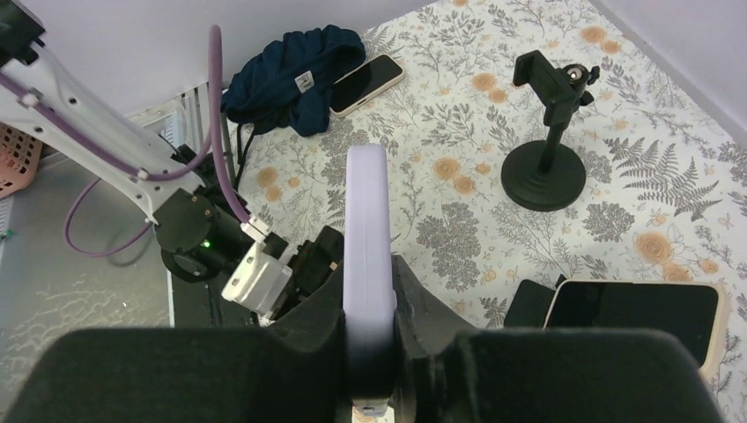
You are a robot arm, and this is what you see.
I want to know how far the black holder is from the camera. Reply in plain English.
Approximately 52.4 centimetres.
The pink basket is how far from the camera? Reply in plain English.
Somewhere near 76.3 centimetres.
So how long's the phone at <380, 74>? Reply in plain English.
Around 14.1 centimetres long.
